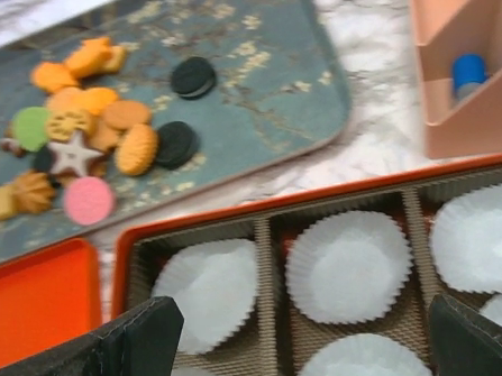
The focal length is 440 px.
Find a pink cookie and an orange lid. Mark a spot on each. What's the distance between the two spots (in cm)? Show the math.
Pink cookie: at (90, 195), depth ≈ 39.0 cm
Orange lid: at (19, 308), depth ≈ 38.2 cm
Offset across the image ≈ 11.6 cm
Depth offset = 39.0 - 38.2 = 0.8 cm
Distance = √(offset across the image² + depth offset²) = √(11.6² + 0.8²) = 11.6 cm
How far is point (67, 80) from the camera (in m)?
0.464
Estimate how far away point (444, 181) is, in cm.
29.4
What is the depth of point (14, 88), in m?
0.507
